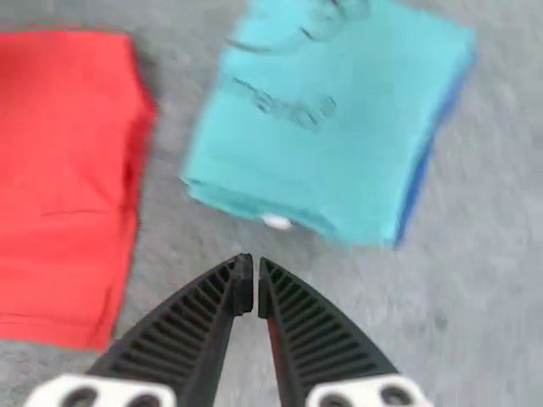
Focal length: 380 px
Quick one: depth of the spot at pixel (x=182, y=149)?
That's 28.3 cm.
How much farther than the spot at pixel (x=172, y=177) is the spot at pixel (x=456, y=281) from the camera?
It's 5.8 cm farther away.
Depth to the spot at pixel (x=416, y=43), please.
Maybe 25.0 cm.
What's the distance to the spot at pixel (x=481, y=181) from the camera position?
About 34.1 cm from the camera.
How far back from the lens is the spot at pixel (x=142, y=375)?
Its depth is about 8.0 cm.
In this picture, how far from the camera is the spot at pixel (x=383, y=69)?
The depth is 25.5 cm.
